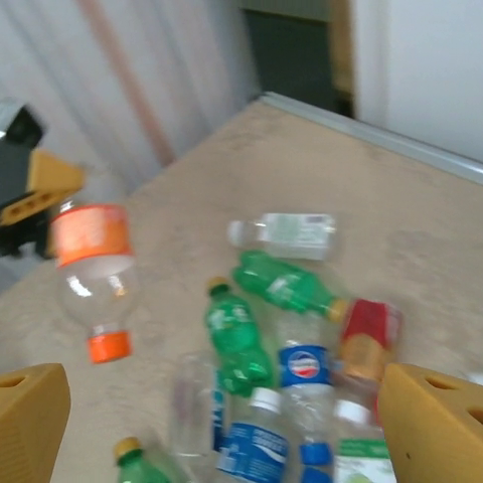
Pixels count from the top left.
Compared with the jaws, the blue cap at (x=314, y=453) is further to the right in the image.
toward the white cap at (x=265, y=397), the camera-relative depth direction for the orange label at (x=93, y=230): farther
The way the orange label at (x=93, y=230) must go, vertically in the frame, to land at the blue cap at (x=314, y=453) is down.
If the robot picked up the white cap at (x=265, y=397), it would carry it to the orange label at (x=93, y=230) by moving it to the left in the frame.
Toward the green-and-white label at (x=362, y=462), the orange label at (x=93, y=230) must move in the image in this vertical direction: down.
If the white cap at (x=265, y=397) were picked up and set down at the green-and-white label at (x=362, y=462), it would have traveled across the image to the right.
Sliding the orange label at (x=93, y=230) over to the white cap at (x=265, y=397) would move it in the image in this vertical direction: down.
